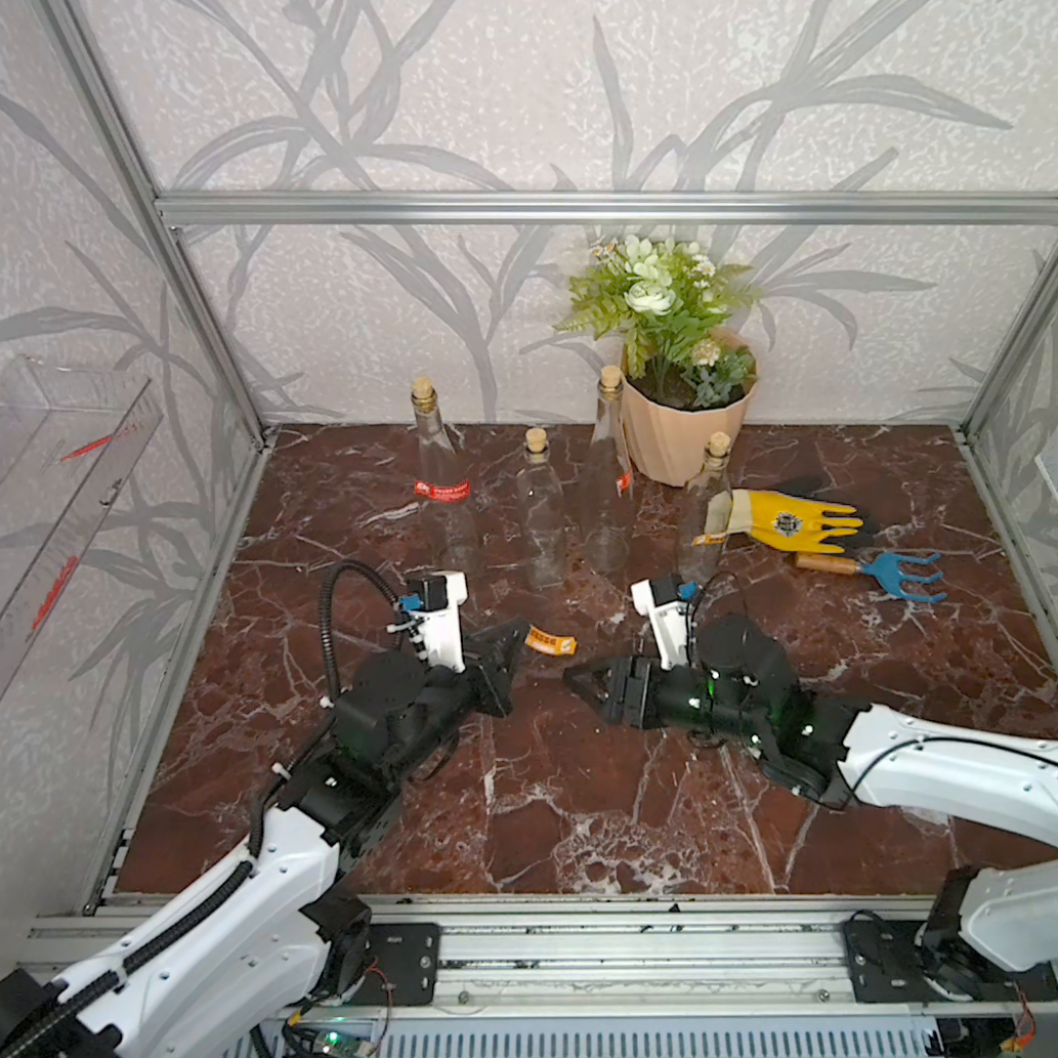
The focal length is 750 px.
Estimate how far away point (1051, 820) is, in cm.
46.9
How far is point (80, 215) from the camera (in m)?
0.85
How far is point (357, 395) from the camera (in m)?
1.24
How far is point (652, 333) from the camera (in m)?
1.01
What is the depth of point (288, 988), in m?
0.60
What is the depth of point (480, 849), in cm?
82.3
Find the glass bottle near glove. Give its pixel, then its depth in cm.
(708, 500), 107.5 cm
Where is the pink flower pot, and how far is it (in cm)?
(666, 443), 106.5 cm
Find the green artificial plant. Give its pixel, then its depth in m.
(667, 304), 0.958 m
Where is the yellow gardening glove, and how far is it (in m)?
(771, 518), 1.094 m
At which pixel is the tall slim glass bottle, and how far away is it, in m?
(609, 499), 1.011 m
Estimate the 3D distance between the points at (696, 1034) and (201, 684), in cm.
69.2
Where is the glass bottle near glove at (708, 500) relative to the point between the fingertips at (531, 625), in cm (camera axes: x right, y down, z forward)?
23.2, -12.7, 29.3
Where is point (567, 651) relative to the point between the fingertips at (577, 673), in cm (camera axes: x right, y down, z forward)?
-1.0, -1.6, 2.7
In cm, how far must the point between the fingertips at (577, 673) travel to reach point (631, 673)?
9.1
